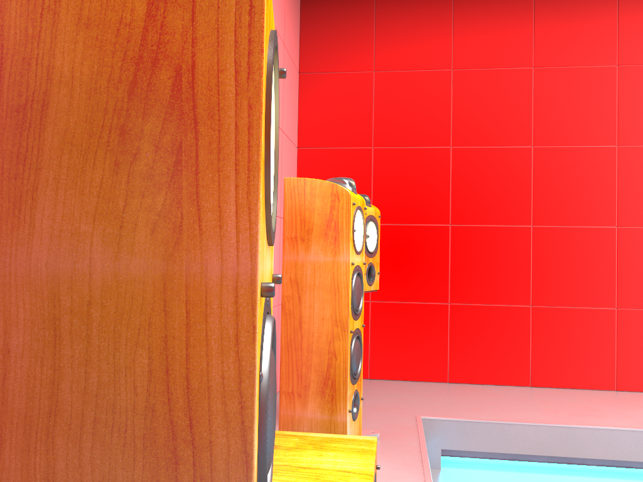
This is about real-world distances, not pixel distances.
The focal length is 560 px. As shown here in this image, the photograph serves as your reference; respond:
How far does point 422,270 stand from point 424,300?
0.19 metres

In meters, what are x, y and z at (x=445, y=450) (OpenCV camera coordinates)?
(0.65, 1.10, 2.92)

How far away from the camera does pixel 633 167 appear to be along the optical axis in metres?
3.41

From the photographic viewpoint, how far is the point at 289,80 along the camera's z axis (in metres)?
3.39

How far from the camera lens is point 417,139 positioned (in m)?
3.59

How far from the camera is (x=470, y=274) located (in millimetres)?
3519

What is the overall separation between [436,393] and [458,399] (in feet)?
0.50

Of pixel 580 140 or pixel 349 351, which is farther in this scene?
pixel 580 140

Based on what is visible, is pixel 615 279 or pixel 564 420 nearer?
pixel 564 420

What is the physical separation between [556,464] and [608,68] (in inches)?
93.0

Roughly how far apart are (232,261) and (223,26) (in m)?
0.14

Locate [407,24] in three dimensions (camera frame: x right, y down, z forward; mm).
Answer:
(557, -1409, 3617)

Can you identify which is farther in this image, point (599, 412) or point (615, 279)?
point (615, 279)

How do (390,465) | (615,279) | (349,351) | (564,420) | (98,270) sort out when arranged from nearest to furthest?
1. (98,270)
2. (349,351)
3. (390,465)
4. (564,420)
5. (615,279)

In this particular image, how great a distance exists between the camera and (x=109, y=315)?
32 cm

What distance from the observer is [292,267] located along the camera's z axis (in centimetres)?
181

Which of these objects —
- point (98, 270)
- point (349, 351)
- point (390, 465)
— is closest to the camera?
point (98, 270)

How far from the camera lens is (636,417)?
282cm

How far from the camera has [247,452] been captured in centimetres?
33

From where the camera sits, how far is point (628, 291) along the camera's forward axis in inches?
134

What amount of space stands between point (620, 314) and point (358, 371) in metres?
2.28

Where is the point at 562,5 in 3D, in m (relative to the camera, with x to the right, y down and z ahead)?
(1.51, -1.48, 3.49)

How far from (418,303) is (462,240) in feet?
1.61
